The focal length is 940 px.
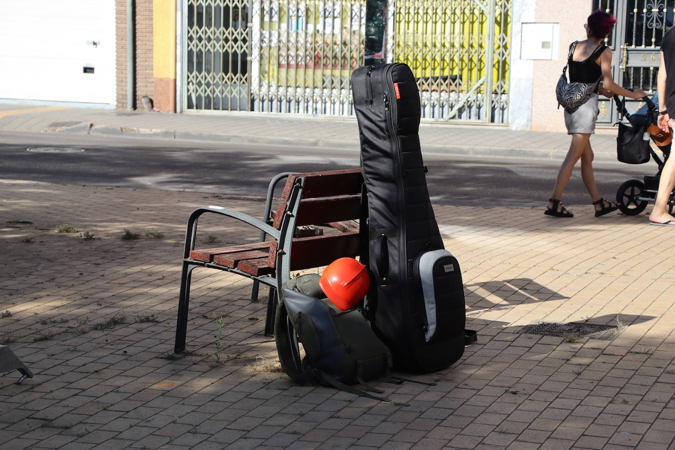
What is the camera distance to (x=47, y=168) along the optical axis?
1309 centimetres

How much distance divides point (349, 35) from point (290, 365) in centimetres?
1705

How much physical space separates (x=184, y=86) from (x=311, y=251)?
17510 mm

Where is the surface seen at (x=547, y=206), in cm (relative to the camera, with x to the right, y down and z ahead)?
(220, -19, 990)

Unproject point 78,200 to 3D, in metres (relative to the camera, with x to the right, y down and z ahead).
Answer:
(-2.77, -0.27, 10.08)

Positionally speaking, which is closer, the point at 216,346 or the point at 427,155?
the point at 216,346

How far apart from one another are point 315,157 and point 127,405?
1064 centimetres

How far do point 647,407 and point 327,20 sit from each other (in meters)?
17.7

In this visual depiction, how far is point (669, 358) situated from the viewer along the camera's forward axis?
15.8 ft

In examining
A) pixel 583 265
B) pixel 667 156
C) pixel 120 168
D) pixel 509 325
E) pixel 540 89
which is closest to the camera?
pixel 509 325

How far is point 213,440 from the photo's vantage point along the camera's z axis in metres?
3.78

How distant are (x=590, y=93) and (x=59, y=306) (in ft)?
18.2

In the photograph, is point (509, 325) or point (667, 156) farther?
point (667, 156)

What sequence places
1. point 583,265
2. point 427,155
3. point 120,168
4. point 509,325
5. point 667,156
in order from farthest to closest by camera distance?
point 427,155 > point 120,168 > point 667,156 > point 583,265 > point 509,325

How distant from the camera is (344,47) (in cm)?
2094

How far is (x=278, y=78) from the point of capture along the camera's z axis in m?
21.5

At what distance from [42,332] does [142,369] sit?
892mm

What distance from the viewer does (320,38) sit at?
69.2ft

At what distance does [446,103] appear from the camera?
20203mm

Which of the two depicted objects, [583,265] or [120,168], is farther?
[120,168]

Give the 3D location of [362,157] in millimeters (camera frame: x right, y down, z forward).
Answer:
(123, -335, 4672)

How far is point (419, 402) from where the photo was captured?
13.9 feet

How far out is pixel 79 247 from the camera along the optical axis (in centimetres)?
758
